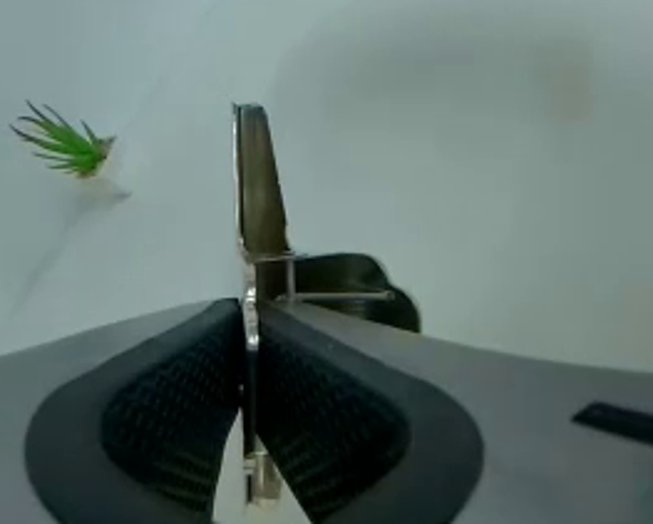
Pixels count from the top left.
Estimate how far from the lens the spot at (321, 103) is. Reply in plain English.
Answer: Its depth is about 285 mm.
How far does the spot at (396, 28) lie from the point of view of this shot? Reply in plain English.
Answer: The depth is 274 mm.
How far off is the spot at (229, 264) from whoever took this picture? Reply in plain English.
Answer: That's 274 mm.
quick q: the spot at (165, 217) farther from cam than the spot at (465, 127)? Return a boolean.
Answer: true
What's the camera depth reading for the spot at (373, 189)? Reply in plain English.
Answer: 242 mm, roughly.
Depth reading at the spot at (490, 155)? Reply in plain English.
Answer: Roughly 213 mm from the viewpoint.
